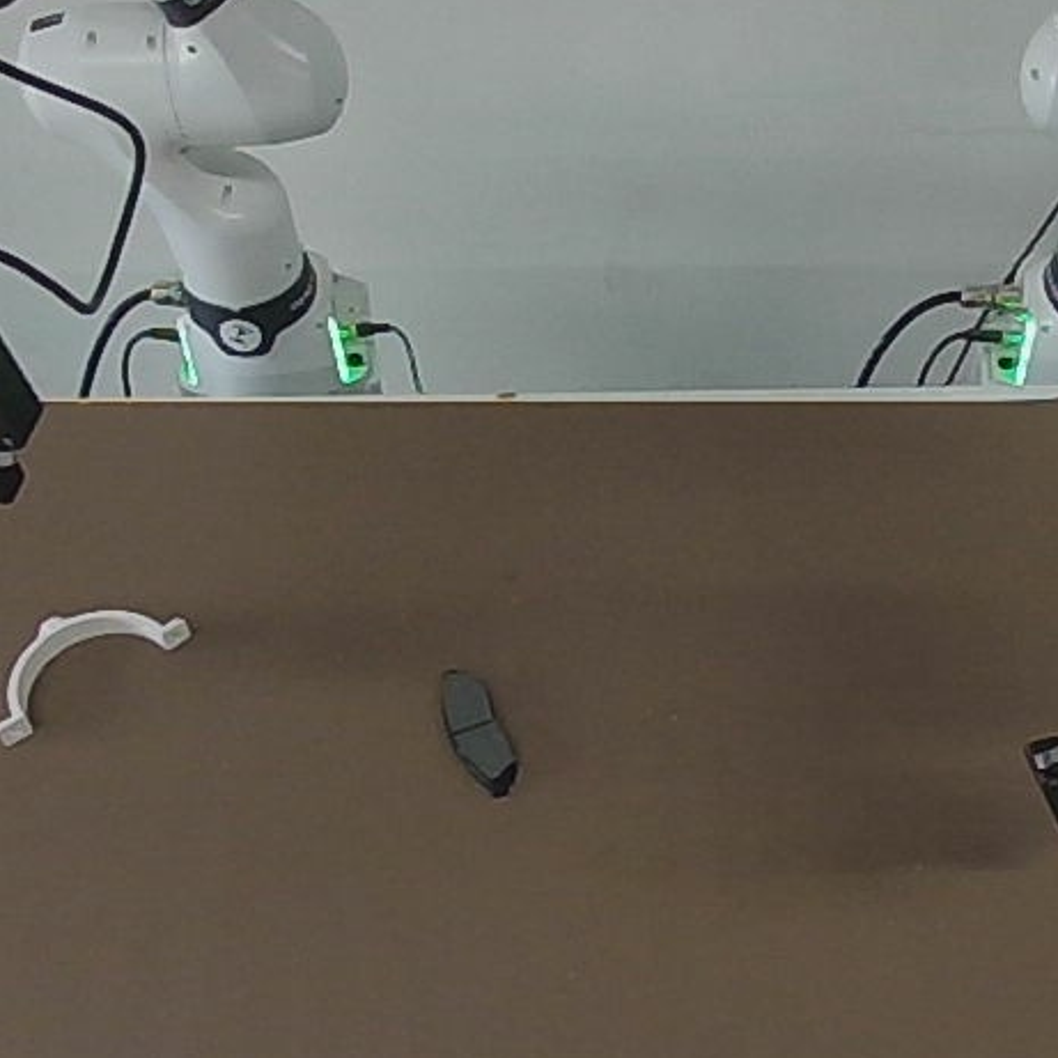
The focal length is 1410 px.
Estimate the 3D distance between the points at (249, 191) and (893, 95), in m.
0.851
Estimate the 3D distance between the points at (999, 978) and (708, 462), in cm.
50.6
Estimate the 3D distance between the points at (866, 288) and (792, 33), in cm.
39.4
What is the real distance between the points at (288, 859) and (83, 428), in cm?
47.8
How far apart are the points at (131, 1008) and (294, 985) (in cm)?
10.2
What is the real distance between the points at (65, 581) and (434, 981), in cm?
46.5
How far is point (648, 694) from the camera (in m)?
1.061
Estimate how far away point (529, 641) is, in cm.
108.5
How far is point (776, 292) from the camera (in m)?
1.952
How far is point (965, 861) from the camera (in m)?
0.983
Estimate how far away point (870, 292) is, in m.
1.954
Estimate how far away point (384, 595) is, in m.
1.108
